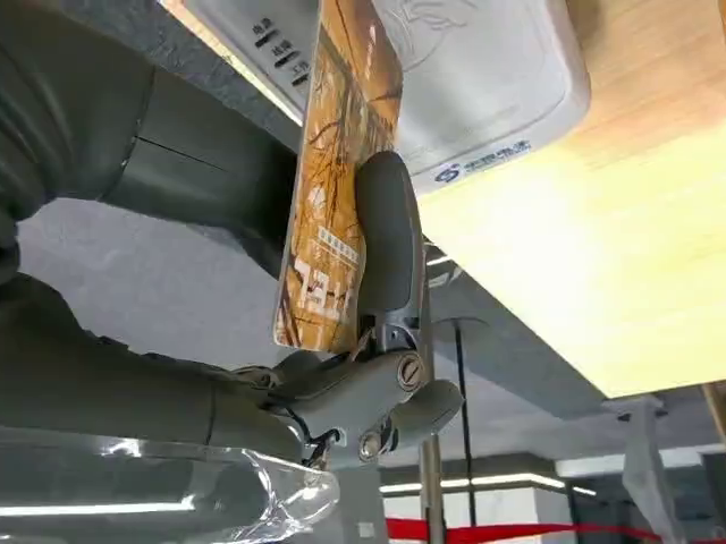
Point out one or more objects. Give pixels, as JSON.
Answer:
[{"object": "orange patterned card", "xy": [335, 170]}, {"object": "white card sensor", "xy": [469, 79]}]

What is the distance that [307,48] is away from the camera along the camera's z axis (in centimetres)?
14.3

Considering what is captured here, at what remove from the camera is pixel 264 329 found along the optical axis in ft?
7.561

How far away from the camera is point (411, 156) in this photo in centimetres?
18.0

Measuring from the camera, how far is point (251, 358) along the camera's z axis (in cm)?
261.5

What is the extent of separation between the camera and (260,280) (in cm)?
193.2
